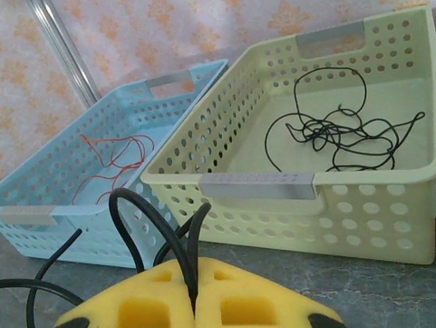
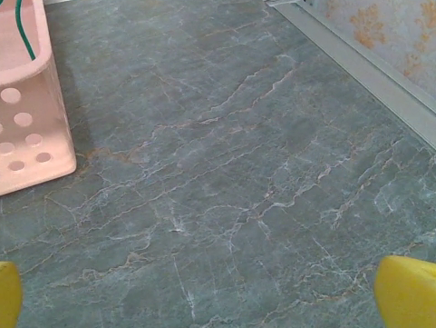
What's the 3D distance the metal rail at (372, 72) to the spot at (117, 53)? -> As the crow flies, the metal rail at (372, 72) to the spot at (117, 53) is 0.238 m.
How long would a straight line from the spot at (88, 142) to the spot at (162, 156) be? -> The distance separating the spot at (88, 142) and the spot at (162, 156) is roughly 0.053 m.
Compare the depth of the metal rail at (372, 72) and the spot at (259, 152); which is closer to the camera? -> Between the metal rail at (372, 72) and the spot at (259, 152), the lens is nearest to the spot at (259, 152).
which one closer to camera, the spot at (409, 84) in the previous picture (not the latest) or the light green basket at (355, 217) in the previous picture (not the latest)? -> The nearer to the camera, of the spot at (409, 84) in the previous picture (not the latest) and the light green basket at (355, 217) in the previous picture (not the latest), is the light green basket at (355, 217) in the previous picture (not the latest).
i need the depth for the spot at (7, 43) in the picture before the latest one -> The range from the camera to the spot at (7, 43) in the picture before the latest one is 0.653 m.
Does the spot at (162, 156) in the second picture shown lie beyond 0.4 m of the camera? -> no
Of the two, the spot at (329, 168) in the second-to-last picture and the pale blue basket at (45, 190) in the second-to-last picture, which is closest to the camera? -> Looking at the spot at (329, 168) in the second-to-last picture and the pale blue basket at (45, 190) in the second-to-last picture, what sits nearer the lens is the spot at (329, 168) in the second-to-last picture.
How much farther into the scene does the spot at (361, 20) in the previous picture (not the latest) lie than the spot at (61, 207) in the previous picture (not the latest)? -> The front-to-back separation from the spot at (61, 207) in the previous picture (not the latest) back to the spot at (361, 20) in the previous picture (not the latest) is 0.126 m.
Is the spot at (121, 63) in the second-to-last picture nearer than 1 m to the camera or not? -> yes
